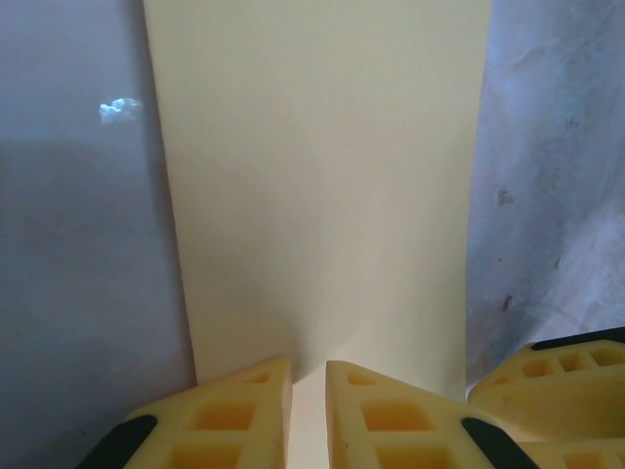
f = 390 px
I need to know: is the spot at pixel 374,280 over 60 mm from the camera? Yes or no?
yes

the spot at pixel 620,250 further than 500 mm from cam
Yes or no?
no

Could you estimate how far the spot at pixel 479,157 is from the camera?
I'd estimate 123 mm.

